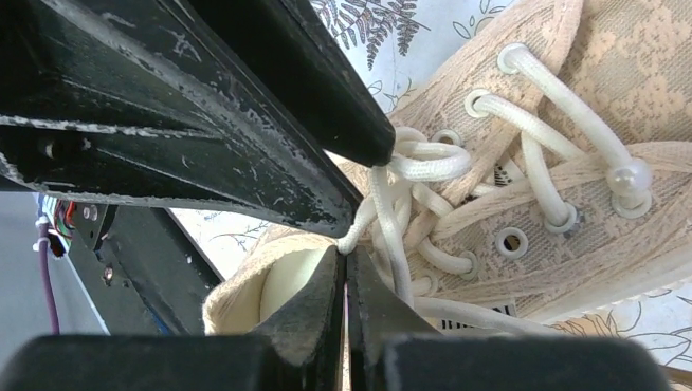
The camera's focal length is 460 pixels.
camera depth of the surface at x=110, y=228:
0.38 metres.
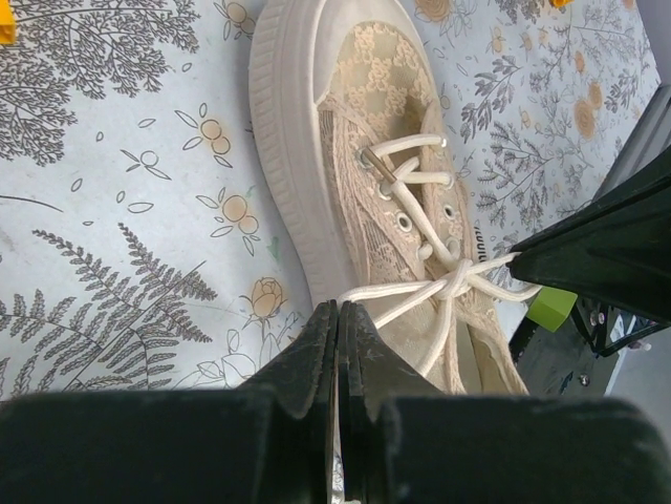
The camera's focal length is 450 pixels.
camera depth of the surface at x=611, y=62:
0.47 metres.
